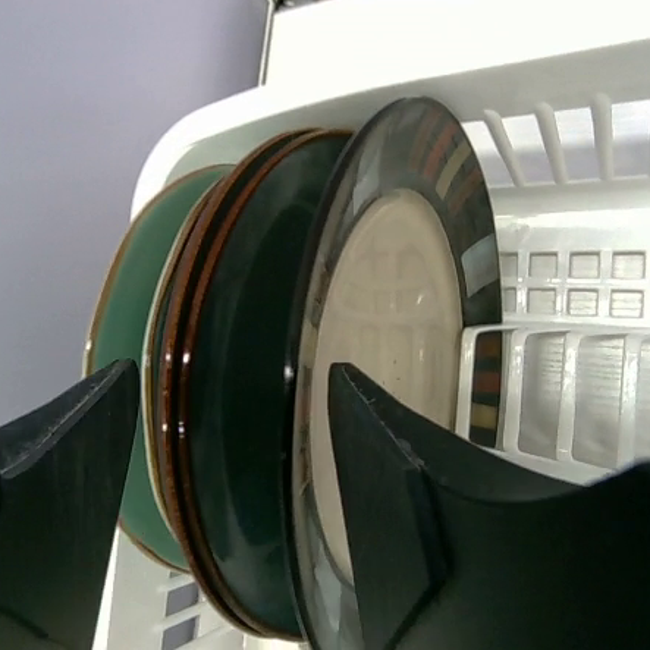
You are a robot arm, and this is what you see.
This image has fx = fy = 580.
How far to the left or right of where the gripper is pointing is the dish rack located at (577, 59) (centimeters)? Positive means left.
-11.6
how far till the fingertips are even with the dish rack located at (577, 59)
Measure in centimeters.
10.8
